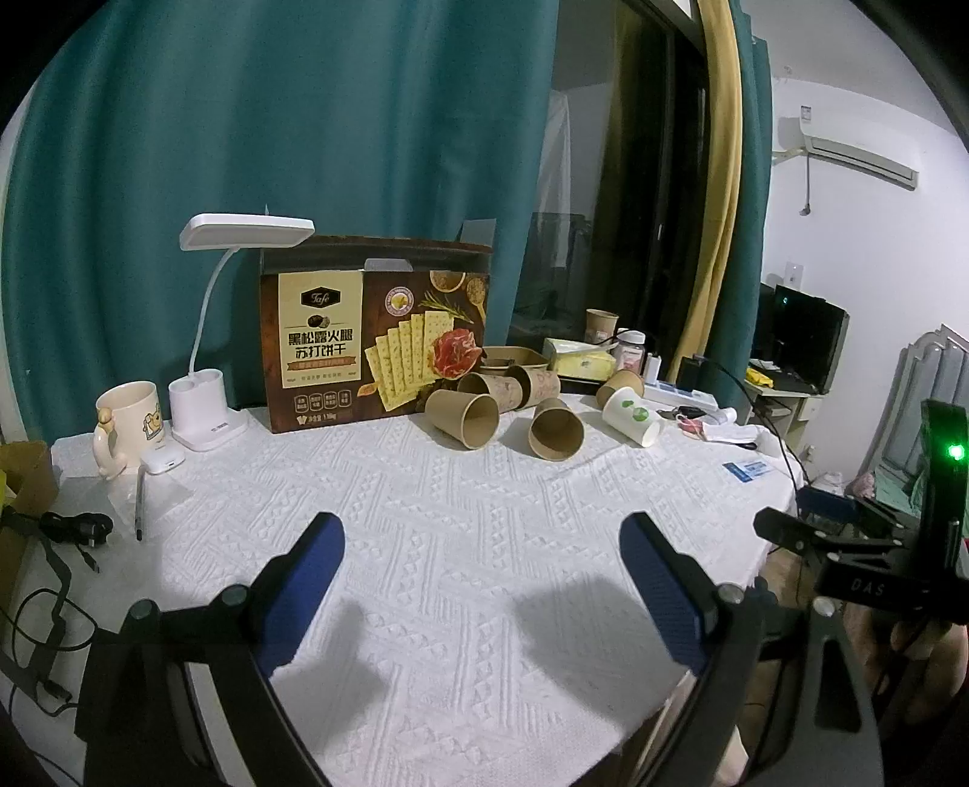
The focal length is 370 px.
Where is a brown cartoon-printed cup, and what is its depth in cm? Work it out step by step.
Position in the image: (506, 389)
Endpoints: (467, 374), (521, 402)
Apparent size = sqrt((521 - 467)^2 + (402 - 374)^2) = 61 px
Real size ≈ 9.8 cm
Distance from the camera = focal length * real size / apparent size = 370 * 9.8 / 61 = 59.4 cm
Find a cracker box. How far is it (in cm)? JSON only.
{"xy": [368, 323], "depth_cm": 47.1}
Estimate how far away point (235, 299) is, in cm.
45.9
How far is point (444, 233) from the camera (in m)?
0.596
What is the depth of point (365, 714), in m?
0.169
